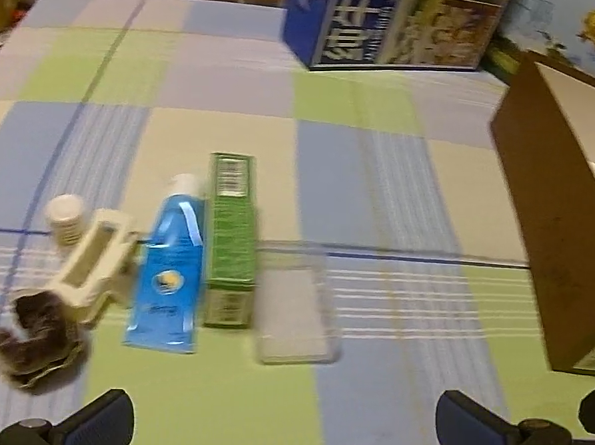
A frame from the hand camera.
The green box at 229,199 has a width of 3.2 centimetres.
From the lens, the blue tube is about 34.0 centimetres away.
